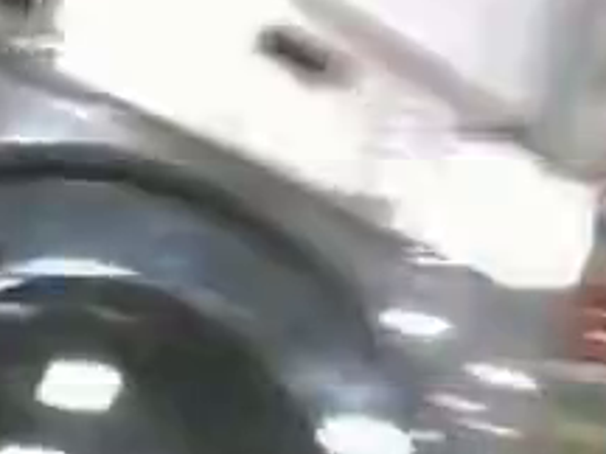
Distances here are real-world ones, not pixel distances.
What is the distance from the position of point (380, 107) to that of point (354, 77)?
2.6 centimetres

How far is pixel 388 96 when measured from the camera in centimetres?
61.0

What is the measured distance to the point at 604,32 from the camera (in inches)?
70.24

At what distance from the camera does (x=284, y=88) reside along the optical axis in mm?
568

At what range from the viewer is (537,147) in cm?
68.3

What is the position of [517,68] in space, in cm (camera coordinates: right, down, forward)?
(37.1, -27.8, 174.4)

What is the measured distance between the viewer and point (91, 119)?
19.78 inches

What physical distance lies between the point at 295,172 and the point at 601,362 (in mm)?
1145

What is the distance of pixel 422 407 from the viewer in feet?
2.004

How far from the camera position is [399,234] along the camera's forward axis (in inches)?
23.87

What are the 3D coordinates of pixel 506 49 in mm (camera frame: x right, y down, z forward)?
(349, -311, 1735)

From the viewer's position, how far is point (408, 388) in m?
0.601

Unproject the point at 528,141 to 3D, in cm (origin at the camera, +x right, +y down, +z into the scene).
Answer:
(15.3, -5.8, 67.9)

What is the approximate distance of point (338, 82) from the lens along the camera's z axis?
58.9 centimetres
